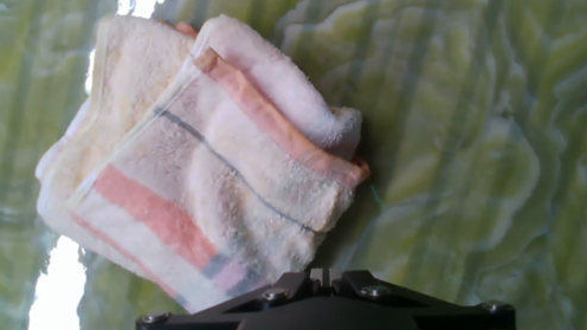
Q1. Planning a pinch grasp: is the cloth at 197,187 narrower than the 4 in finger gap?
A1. No.

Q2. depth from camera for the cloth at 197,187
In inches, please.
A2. About 13.9 in from the camera.

